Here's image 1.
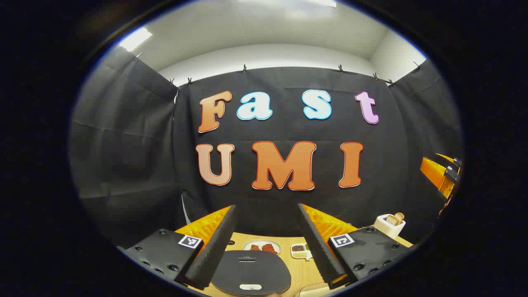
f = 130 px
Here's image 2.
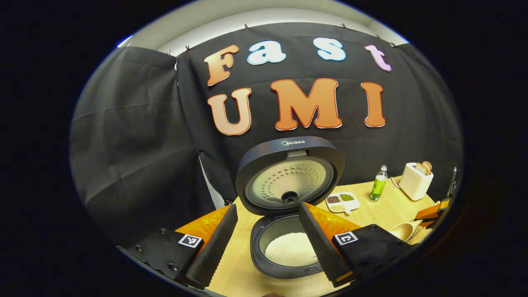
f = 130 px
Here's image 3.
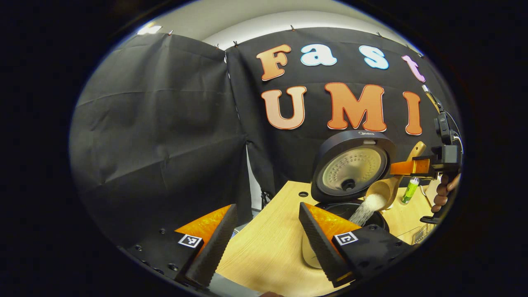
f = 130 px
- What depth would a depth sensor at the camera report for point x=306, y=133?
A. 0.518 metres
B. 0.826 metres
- B. 0.826 metres
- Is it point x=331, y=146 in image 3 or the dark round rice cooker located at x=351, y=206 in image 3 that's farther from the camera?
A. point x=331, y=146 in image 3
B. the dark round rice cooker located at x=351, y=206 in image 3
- B. the dark round rice cooker located at x=351, y=206 in image 3
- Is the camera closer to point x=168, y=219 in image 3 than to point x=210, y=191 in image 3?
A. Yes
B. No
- A. Yes
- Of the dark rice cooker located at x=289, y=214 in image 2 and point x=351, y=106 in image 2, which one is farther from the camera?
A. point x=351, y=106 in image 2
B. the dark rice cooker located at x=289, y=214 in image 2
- A. point x=351, y=106 in image 2
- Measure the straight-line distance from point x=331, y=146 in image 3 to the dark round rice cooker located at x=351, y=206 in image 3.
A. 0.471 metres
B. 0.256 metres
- B. 0.256 metres
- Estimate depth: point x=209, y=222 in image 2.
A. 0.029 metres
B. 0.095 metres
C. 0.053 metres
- B. 0.095 metres
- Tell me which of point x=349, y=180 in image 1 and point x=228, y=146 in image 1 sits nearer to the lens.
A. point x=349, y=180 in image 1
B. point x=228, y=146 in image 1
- A. point x=349, y=180 in image 1
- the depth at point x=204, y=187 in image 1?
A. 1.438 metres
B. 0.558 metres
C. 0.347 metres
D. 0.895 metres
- D. 0.895 metres
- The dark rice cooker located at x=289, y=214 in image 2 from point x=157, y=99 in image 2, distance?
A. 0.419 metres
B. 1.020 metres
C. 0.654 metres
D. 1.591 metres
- B. 1.020 metres
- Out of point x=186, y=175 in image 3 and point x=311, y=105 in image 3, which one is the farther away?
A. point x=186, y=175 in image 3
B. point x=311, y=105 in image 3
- B. point x=311, y=105 in image 3
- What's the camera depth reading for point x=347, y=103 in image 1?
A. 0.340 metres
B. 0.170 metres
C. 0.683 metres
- C. 0.683 metres
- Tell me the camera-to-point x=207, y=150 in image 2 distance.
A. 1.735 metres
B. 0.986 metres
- B. 0.986 metres
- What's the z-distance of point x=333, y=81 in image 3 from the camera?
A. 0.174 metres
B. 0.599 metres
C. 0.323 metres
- B. 0.599 metres
